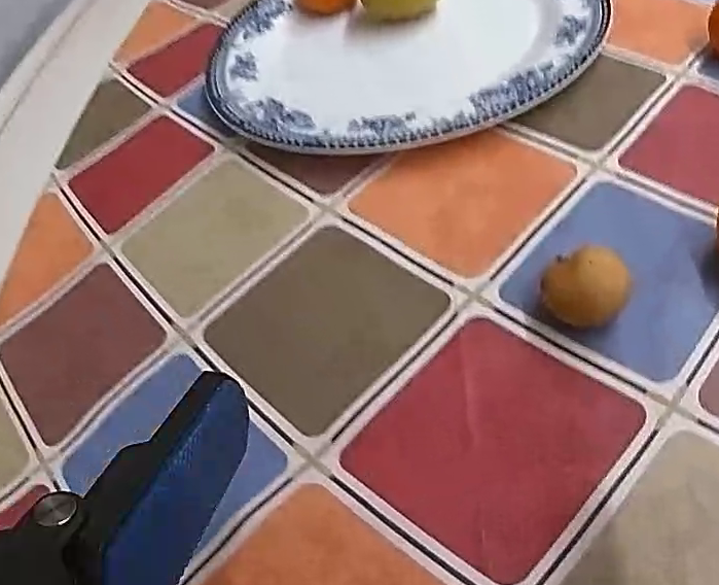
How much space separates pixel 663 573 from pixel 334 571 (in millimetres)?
89

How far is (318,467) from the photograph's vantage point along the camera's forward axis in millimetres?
188

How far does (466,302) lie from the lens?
8.26 inches

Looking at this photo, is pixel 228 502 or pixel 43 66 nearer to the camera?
pixel 228 502

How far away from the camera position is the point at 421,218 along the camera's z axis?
0.778 feet

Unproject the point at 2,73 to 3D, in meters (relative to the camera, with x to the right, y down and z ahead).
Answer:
(-0.686, -0.367, 0.996)

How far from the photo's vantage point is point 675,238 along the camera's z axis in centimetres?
20.1

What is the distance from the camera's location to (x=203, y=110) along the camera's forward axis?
0.325 meters

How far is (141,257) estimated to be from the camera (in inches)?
10.47

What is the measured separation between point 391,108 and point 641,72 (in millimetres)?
118

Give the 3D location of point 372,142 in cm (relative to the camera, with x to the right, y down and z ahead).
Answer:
(0.5, -6.0, 25.0)

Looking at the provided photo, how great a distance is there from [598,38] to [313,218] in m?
0.153

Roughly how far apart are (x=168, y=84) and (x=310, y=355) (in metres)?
0.221

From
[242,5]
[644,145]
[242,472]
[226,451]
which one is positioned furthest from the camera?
[242,5]

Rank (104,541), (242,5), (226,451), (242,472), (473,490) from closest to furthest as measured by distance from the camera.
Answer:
(104,541), (226,451), (473,490), (242,472), (242,5)

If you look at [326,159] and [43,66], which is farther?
[43,66]

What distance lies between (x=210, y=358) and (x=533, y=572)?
0.130 meters

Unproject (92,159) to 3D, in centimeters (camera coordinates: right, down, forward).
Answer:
(-15.2, -6.8, 32.6)

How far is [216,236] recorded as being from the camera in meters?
0.261

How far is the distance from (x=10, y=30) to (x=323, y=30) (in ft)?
3.251

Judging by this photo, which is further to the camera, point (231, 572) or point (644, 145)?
point (644, 145)

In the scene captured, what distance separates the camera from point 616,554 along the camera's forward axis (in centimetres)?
14.8

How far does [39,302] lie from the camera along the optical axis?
266 millimetres
